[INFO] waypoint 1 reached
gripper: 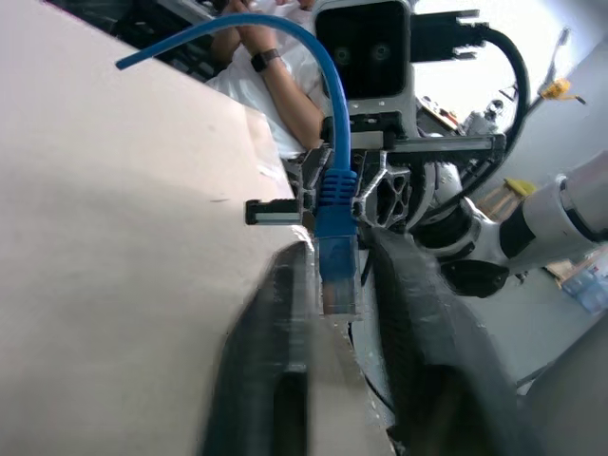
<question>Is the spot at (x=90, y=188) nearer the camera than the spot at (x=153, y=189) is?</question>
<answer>yes</answer>
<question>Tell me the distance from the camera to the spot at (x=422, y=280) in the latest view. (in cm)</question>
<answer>approximately 7.0 cm</answer>
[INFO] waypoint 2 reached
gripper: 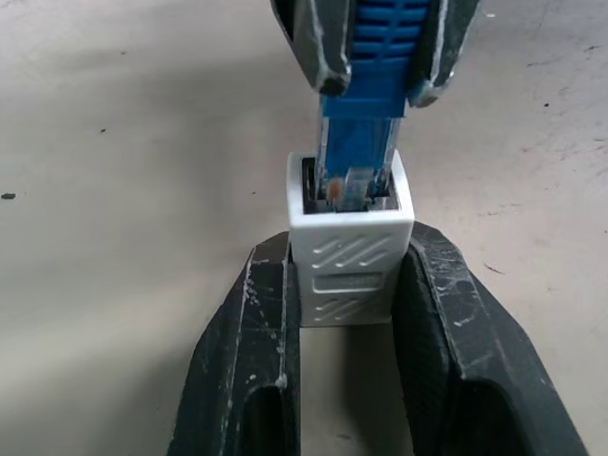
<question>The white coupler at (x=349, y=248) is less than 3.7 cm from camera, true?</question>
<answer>no</answer>
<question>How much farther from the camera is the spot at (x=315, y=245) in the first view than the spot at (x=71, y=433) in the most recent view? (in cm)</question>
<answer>2.5 cm</answer>
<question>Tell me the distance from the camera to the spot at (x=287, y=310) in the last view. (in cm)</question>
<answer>approximately 7.0 cm</answer>
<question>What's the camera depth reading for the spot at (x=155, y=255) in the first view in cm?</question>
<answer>approximately 26.0 cm</answer>
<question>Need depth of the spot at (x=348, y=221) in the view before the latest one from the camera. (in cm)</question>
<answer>approximately 9.8 cm</answer>
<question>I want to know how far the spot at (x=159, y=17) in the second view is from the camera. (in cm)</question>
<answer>approximately 16.0 cm</answer>
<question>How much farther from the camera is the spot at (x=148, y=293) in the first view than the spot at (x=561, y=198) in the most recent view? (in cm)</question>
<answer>12.6 cm</answer>
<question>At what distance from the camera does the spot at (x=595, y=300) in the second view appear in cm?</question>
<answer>approximately 9.0 cm</answer>
